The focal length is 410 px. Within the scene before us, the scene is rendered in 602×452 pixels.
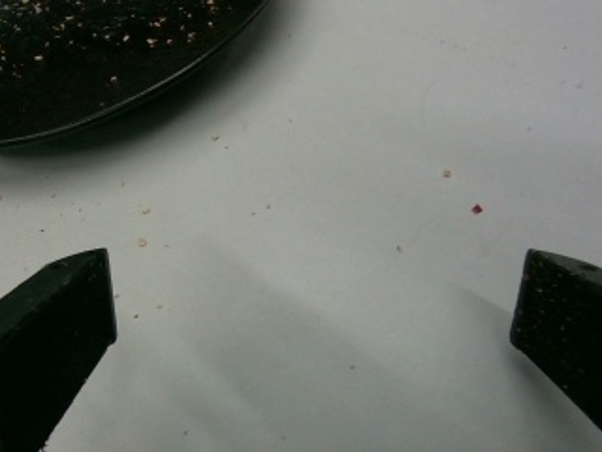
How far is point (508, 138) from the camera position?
13.9 cm

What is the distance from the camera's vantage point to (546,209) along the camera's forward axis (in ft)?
0.402

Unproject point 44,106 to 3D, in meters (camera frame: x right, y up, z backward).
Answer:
(-0.108, 0.050, -0.163)

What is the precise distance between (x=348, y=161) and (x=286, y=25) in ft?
0.298

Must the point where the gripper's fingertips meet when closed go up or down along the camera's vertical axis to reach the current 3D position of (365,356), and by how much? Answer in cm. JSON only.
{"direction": "down", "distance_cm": 2.7}

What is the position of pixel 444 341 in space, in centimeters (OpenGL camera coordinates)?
(3.6, -3.0, -10.7)

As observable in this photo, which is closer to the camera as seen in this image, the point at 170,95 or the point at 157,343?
the point at 157,343

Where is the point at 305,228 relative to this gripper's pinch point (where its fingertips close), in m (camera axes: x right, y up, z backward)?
(0.000, 0.006, -0.018)

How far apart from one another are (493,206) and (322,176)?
5.4cm

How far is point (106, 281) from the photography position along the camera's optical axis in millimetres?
82

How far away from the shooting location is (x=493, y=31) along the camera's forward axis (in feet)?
0.553

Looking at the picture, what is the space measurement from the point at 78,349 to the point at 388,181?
0.101 meters

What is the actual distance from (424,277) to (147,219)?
94 mm

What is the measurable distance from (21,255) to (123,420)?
0.077 m

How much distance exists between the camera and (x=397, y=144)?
5.66 inches

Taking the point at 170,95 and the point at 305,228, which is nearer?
the point at 305,228

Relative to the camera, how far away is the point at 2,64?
7.67 inches

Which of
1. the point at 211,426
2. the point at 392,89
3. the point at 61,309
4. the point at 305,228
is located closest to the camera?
the point at 61,309

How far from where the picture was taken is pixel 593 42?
15.7 cm

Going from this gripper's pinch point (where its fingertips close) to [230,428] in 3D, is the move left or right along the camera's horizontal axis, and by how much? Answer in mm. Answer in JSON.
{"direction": "left", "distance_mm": 19}

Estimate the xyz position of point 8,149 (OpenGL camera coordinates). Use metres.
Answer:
(-0.132, 0.034, -0.174)

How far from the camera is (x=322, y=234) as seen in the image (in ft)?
0.422

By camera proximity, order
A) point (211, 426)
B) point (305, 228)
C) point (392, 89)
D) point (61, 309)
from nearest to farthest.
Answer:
point (61, 309)
point (211, 426)
point (305, 228)
point (392, 89)

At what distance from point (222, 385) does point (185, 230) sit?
0.053 meters

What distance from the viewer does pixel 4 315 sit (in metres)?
0.059

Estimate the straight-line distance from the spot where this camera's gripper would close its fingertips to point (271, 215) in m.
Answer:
0.027

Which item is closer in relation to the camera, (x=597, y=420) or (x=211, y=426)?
(x=597, y=420)
